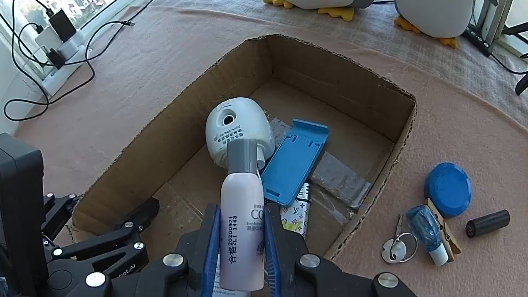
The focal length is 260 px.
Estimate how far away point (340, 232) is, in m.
0.182
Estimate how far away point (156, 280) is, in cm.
6.8
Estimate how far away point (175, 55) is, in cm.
35.8
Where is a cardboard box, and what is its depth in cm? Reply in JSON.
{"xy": [294, 78], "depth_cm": 25.9}
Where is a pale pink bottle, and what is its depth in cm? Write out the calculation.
Pixel: (240, 245)
Opposite edges: (220, 214), (263, 214)
Size in pixels = 263 − 220 = 43 px
Physical size ≈ 1.9 cm
Distance = focal length × physical size / size in pixels = 260 × 1.9 / 43 = 11.5 cm
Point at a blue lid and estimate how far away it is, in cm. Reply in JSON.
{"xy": [448, 183], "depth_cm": 16.6}
